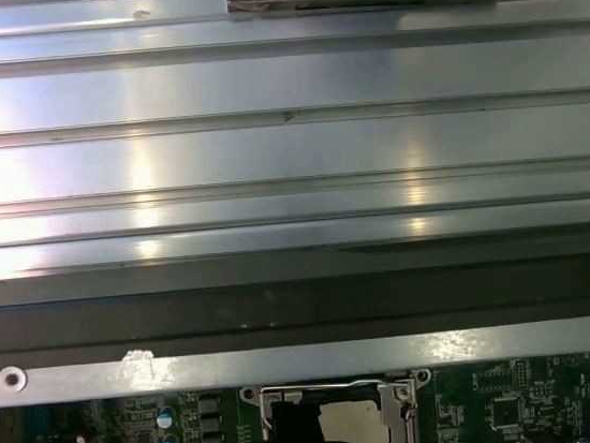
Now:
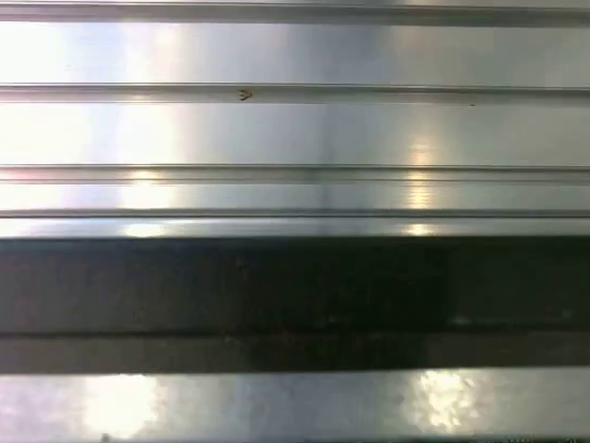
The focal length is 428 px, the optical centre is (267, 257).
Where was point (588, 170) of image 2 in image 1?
[580, 154]
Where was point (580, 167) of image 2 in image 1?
[574, 153]
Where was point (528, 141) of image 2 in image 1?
[526, 135]
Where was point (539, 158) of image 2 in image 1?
[537, 149]
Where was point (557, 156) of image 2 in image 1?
[552, 145]
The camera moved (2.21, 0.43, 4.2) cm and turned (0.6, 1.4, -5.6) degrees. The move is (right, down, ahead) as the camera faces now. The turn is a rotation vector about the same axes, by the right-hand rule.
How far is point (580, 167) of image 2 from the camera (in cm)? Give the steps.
Same point in image 1: (574, 153)
Lens distortion: small
Corrected for the turn = (574, 153) rotated by (-0.6, -1.4, 5.6) degrees = (566, 189)
Parallax in y = 189 − 167 = 22 px
Pixels from centre = 189 − 257 = -68 px
Depth = (focal length × move down − pixels from centre × move ahead) / parallax = (428 × 0.43 − (-68) × 4.2) / 22 = (184.04 − (-285.6)) / 22 = 469.64 / 22 = 21.3 cm
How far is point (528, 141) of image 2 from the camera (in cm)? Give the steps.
Same point in image 1: (526, 135)
Lens distortion: small
Corrected for the turn = (526, 135) rotated by (-0.6, -1.4, 5.6) degrees = (521, 166)
Parallax in y = 166 − 141 = 25 px
Pixels from centre = 166 − 257 = -91 px
Depth = (focal length × move down − pixels from centre × move ahead) / parallax = (428 × 0.43 − (-91) × 4.2) / 25 = (184.04 − (-382.2)) / 25 = 566.24 / 25 = 22.6 cm
